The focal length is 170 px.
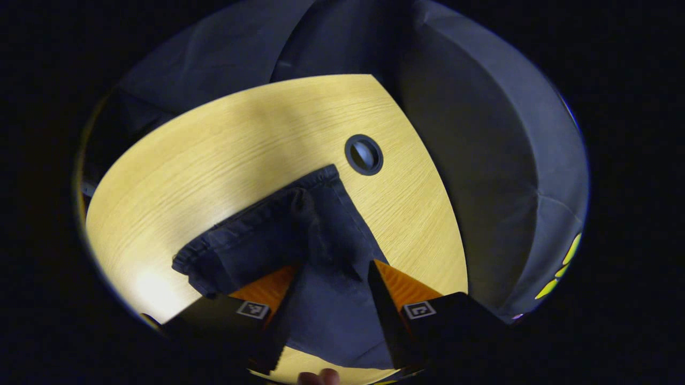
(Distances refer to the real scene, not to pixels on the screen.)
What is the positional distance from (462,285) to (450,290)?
0.311 ft

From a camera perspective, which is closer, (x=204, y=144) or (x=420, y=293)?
(x=420, y=293)

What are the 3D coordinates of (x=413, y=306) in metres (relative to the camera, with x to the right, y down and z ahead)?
(0.036, 0.063, 0.064)

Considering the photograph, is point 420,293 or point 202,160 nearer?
point 420,293

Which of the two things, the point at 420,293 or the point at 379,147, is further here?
the point at 379,147

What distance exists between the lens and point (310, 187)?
191mm

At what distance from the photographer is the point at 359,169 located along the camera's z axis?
0.23m

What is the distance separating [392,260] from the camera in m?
0.23

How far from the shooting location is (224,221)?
142 millimetres

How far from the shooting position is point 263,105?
17.5 cm

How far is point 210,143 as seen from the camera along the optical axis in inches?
5.60

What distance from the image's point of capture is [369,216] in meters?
0.23

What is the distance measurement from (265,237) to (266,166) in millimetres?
86

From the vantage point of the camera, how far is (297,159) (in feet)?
0.63

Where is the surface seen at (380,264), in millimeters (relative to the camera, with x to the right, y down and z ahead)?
(33, 67, 133)

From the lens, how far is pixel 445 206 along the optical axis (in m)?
0.33

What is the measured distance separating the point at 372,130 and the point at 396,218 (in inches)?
6.45

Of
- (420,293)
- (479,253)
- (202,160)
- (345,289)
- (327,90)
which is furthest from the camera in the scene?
(479,253)

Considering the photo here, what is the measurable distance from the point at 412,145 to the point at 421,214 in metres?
0.15

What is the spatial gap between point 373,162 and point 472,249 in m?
0.37

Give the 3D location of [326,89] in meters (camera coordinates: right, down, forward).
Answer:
(-0.024, -0.197, 0.227)

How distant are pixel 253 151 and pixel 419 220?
0.920 ft

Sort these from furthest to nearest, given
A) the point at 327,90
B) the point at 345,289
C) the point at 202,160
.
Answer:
the point at 327,90, the point at 345,289, the point at 202,160
